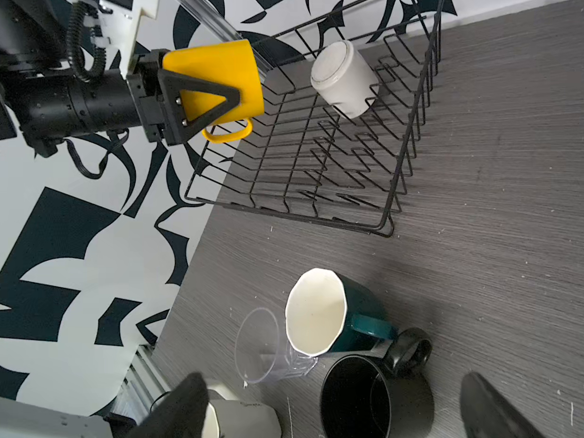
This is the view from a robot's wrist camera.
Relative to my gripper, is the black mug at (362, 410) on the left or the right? Right.
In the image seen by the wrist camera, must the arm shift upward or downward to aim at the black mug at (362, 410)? Down.
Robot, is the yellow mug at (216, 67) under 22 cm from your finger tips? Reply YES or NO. NO.
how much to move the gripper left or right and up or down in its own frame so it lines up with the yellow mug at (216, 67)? Left 13.3 cm, up 6.1 cm.
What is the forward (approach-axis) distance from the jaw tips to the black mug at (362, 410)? 15.6 cm.
